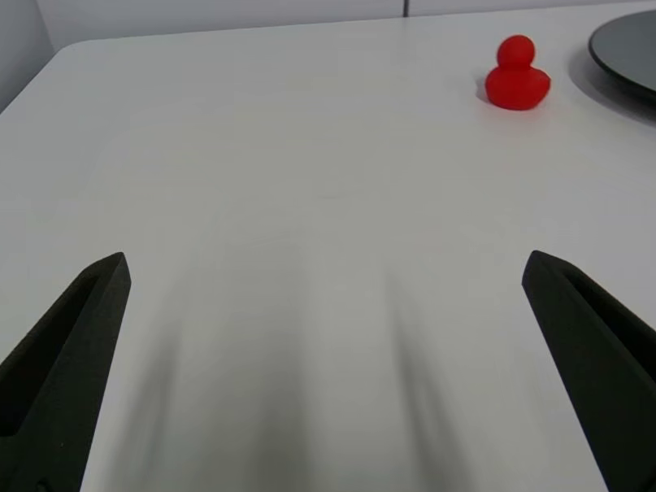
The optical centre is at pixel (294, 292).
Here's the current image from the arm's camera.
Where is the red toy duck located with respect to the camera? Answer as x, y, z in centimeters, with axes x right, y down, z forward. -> (15.9, -15.0, 37.5)
